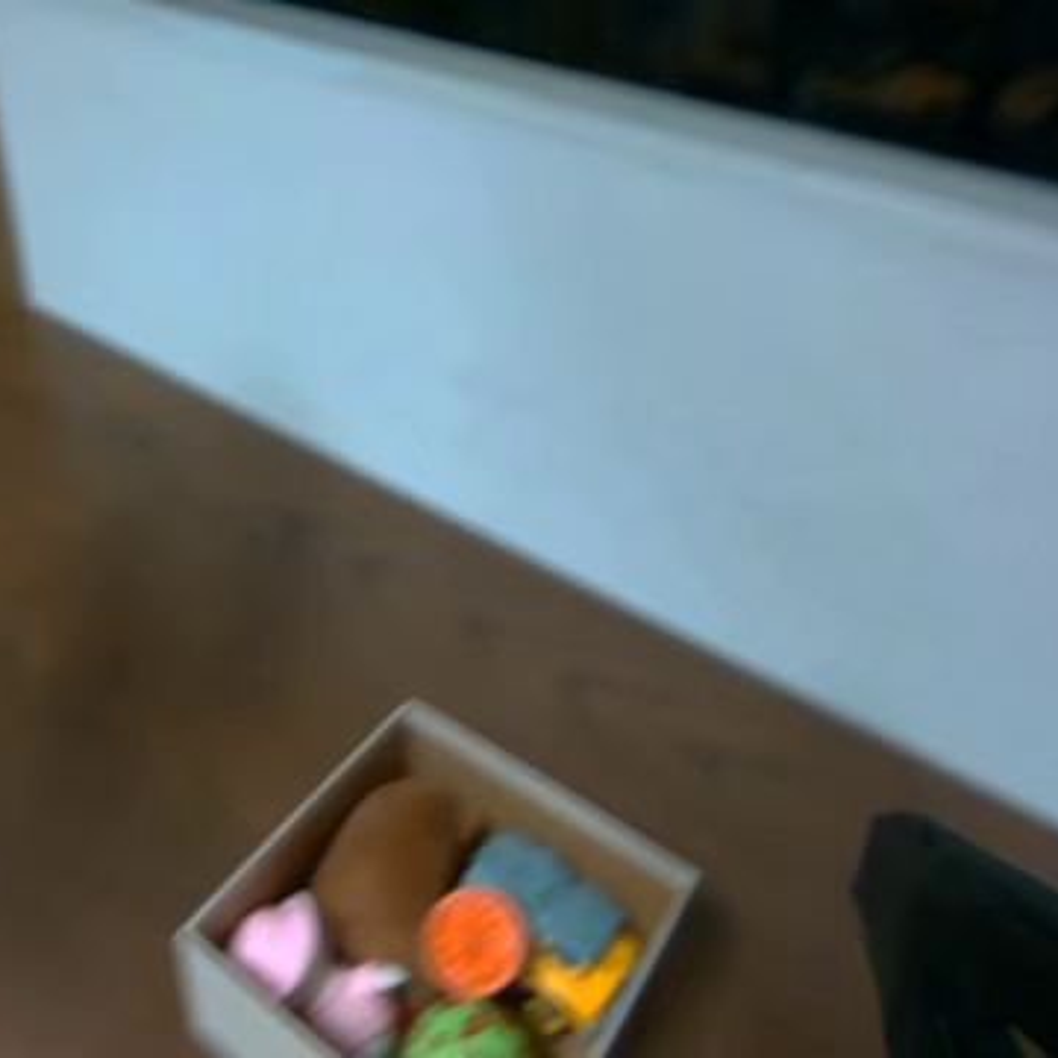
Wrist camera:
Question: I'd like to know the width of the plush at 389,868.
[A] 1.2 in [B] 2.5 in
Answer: [B] 2.5 in

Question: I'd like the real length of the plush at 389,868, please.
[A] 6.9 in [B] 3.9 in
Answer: [B] 3.9 in

